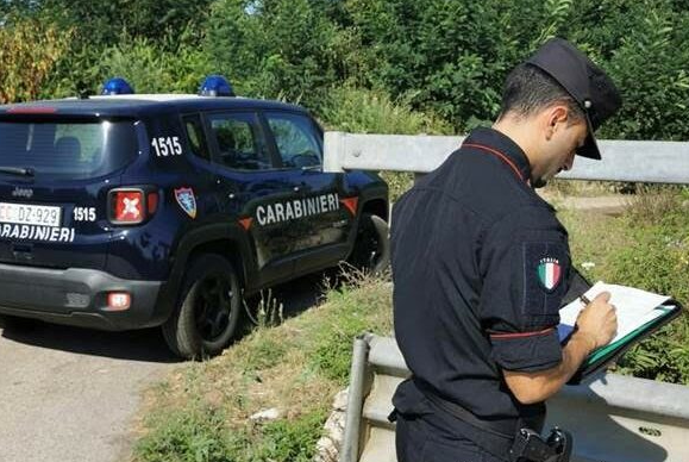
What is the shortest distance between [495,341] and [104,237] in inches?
143

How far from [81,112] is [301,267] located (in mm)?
2079

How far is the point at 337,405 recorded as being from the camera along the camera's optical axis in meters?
4.16

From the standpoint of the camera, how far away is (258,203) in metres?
5.99

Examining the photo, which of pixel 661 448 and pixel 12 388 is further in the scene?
pixel 12 388

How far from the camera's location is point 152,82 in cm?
1420

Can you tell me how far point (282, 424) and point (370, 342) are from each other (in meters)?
1.22

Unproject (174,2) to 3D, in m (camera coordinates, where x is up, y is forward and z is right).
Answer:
(4.42, 16.28, -3.30)

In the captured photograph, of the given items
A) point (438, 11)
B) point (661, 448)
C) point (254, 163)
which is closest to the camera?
point (661, 448)

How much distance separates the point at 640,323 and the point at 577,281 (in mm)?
190

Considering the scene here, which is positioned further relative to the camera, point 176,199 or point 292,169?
point 292,169

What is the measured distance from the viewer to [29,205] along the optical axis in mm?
5281

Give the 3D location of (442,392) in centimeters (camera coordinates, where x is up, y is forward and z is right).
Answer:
(-39, 206, 24)

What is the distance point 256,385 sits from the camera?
4.78 m

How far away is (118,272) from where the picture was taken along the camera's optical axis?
5.10m

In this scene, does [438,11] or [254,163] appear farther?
[438,11]

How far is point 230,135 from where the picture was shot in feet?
19.8

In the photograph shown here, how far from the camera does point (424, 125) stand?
41.8ft

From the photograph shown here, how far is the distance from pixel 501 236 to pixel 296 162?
190 inches

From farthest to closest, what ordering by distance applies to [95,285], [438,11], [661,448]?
[438,11], [95,285], [661,448]

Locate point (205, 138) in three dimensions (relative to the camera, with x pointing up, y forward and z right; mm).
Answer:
(629, 5747, -950)

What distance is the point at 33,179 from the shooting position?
532cm

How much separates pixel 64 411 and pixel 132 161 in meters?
1.54
